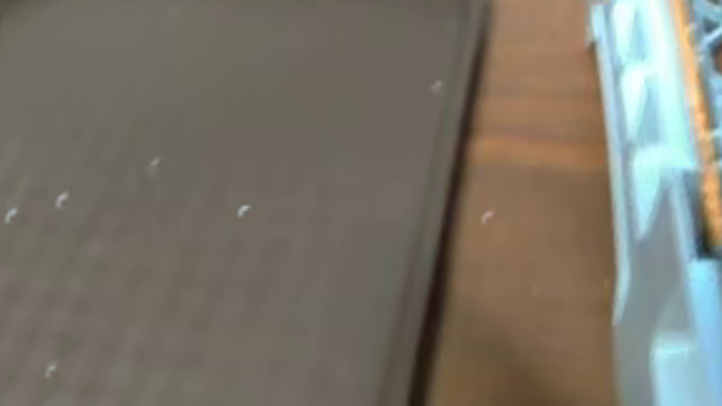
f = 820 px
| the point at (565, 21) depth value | 0.410 metres |
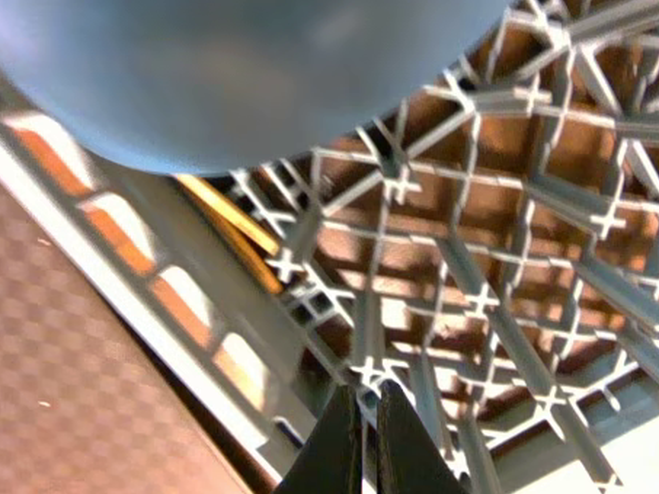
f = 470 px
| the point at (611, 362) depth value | 0.262 metres |
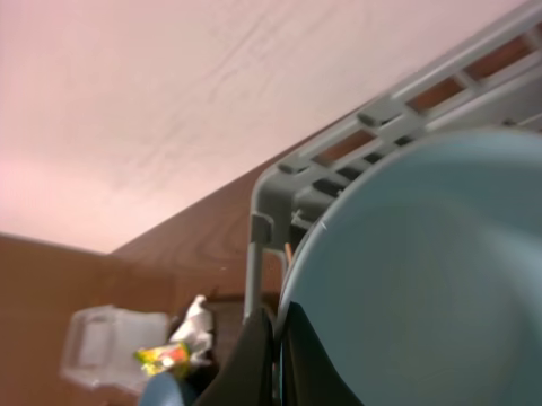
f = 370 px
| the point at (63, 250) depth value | 1.157 metres |
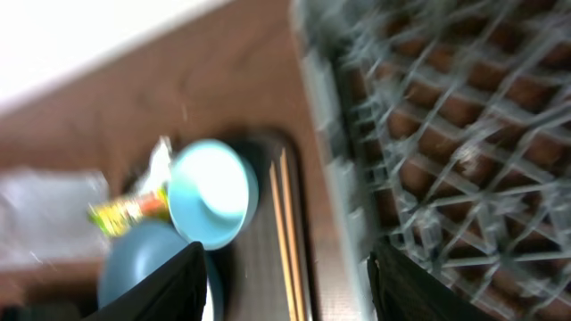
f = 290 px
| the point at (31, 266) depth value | 0.579 metres |
